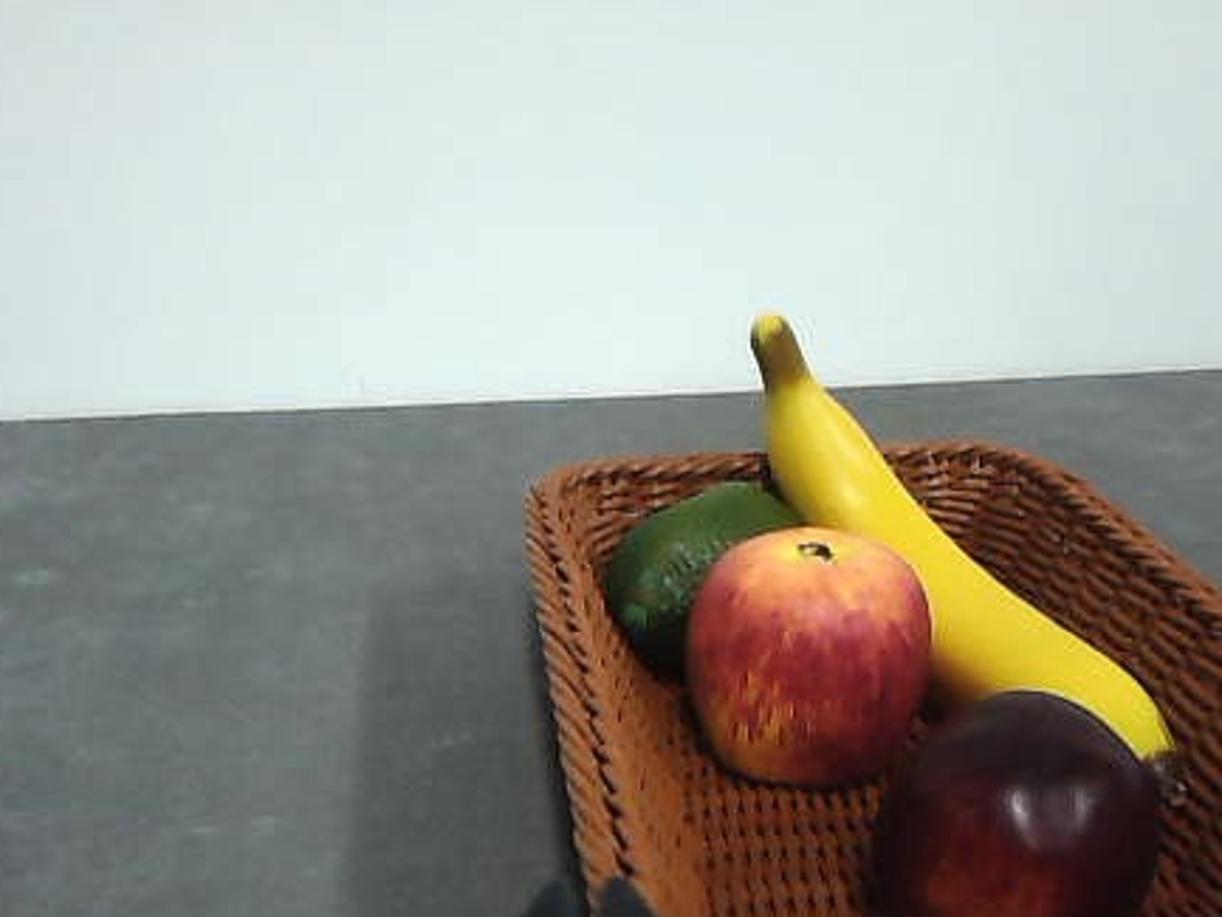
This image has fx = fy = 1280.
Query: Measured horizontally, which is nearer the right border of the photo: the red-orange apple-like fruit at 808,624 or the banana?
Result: The banana
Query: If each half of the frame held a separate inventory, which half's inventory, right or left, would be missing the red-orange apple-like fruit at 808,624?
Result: Left
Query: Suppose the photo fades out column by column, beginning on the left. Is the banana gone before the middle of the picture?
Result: No
